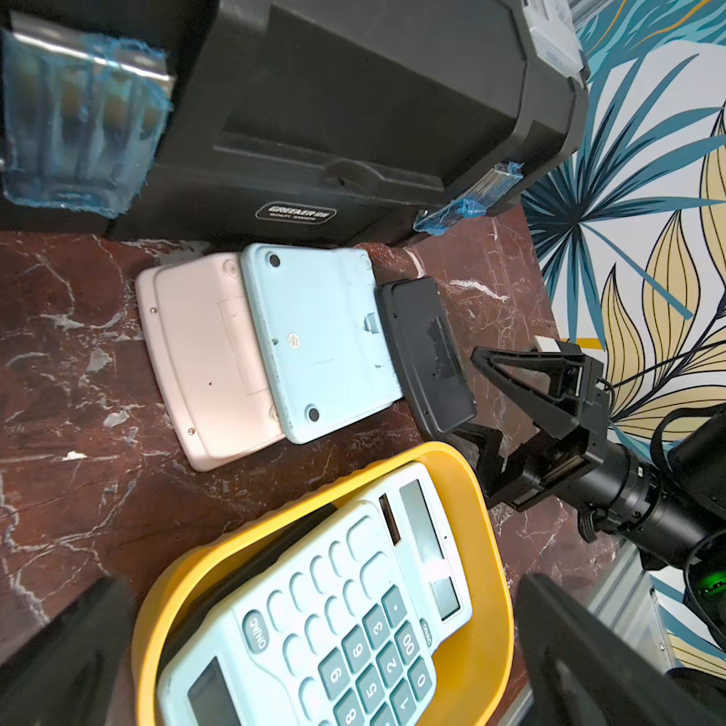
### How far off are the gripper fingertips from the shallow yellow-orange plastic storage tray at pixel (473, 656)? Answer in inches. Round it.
11

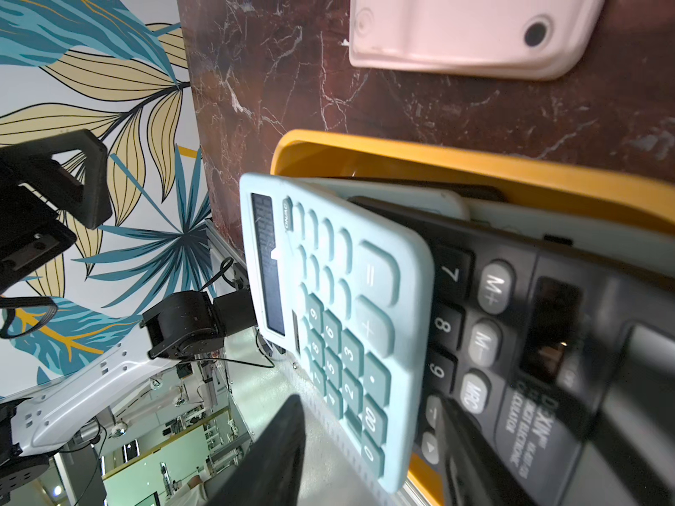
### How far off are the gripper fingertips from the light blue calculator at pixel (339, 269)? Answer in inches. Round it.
2

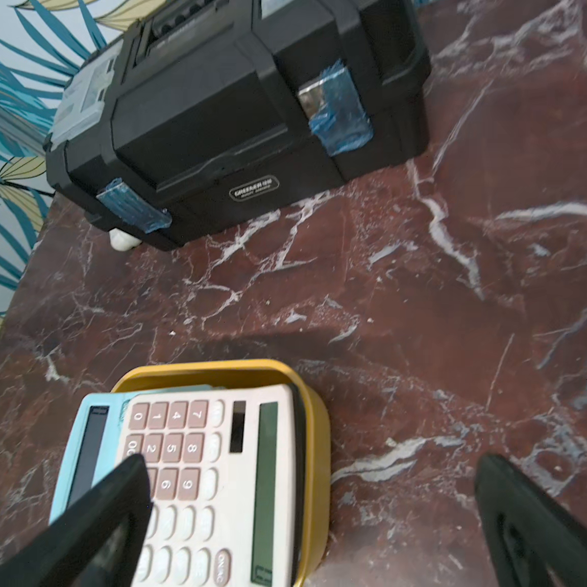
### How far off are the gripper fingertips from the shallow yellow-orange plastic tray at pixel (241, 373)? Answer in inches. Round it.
9

